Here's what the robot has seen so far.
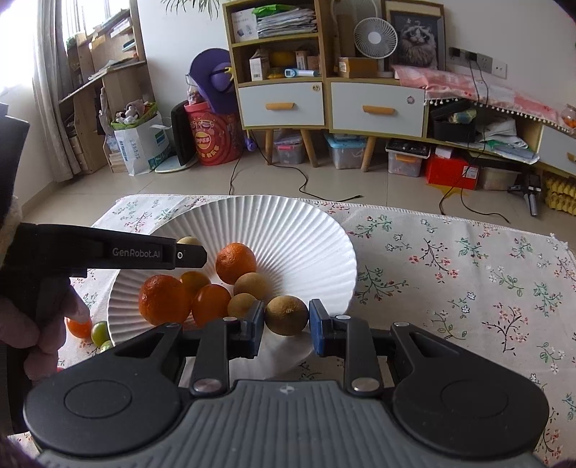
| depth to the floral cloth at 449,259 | 24.0 centimeters |
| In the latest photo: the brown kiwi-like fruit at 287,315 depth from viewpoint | 13.1 centimeters |
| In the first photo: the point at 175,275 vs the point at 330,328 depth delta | 14.3 centimeters |
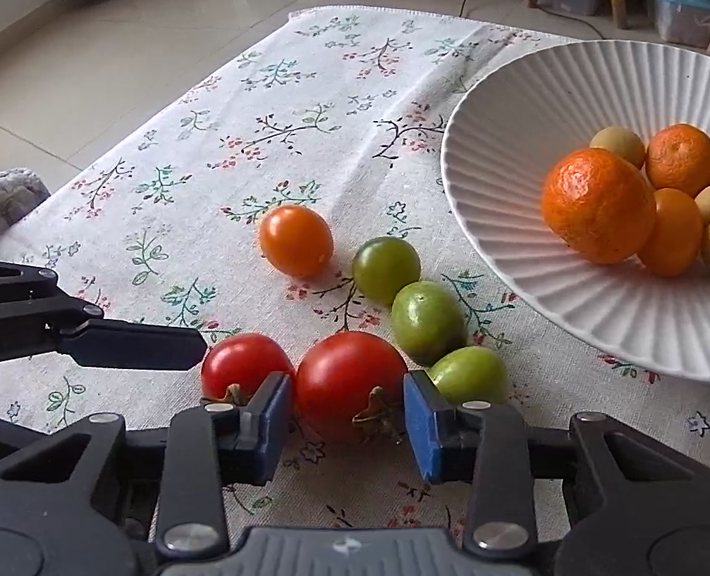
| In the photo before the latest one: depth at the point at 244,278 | 20.8 centimeters |
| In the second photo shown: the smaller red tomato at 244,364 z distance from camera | 16.6 centimeters |
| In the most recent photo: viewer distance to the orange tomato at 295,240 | 21.9 centimeters |
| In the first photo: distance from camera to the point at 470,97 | 69.4 centimeters |
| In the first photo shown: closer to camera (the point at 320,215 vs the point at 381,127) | the point at 320,215 |
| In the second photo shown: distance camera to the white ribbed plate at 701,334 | 14.8 centimeters |
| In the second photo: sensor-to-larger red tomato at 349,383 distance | 16.1 centimeters |
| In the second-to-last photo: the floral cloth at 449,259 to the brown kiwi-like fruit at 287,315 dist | 20.2 centimeters |
